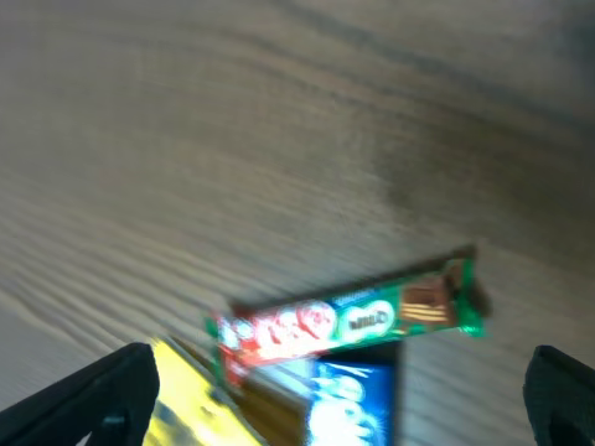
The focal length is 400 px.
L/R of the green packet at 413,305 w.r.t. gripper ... Right.
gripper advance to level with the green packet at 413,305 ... 0.082 m.
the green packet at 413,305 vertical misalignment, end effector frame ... Down by 0.045 m.
